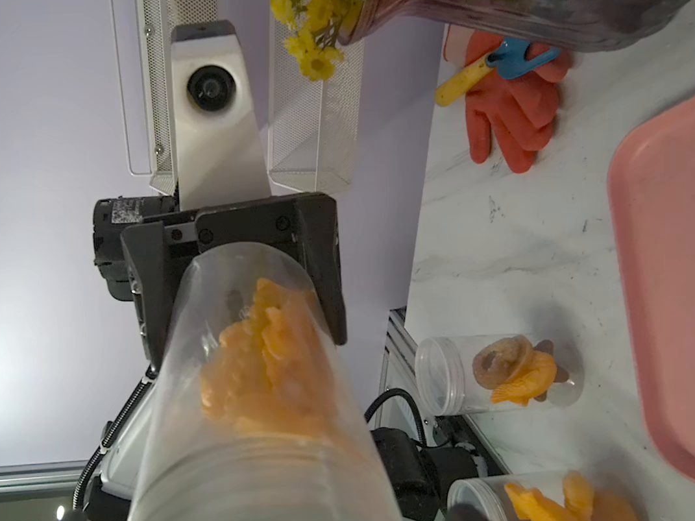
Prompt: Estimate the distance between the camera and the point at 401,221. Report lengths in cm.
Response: About 77.2 cm.

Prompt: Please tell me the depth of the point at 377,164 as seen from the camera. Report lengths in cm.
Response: About 72.4 cm from the camera.

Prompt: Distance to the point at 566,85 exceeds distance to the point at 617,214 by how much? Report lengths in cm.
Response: The gap is 6.3 cm.

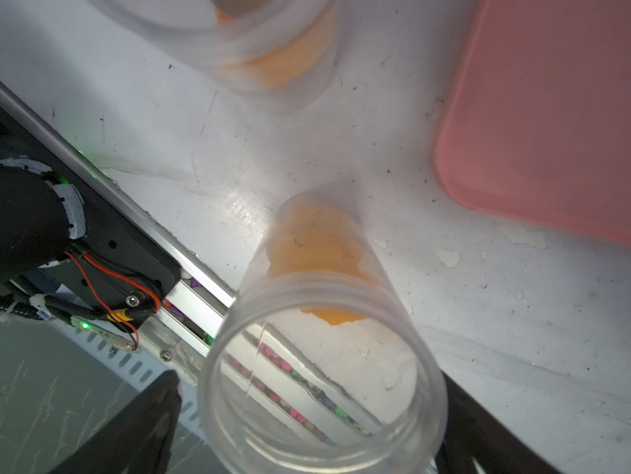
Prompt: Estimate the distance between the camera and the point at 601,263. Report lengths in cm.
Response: About 18.9 cm.

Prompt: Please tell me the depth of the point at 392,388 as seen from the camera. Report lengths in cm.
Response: About 22.1 cm from the camera.

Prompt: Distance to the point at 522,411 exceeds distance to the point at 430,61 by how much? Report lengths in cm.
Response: The gap is 7.5 cm.

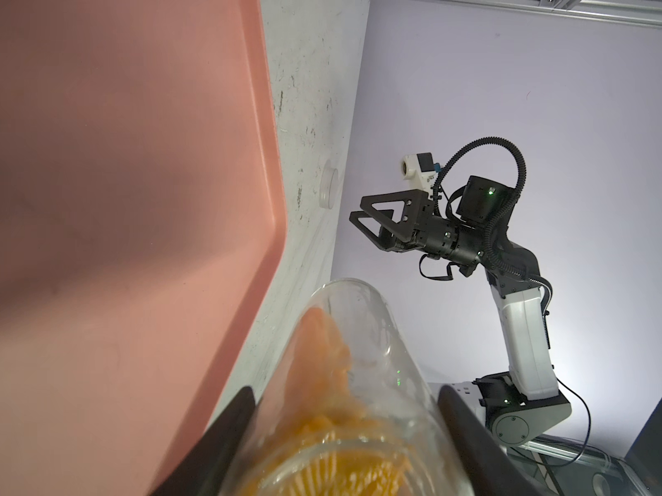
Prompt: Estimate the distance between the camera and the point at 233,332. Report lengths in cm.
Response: About 21.9 cm.

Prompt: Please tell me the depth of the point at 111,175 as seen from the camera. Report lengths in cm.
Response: About 10.5 cm from the camera.

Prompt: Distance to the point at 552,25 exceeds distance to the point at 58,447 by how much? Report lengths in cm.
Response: The gap is 45.1 cm.

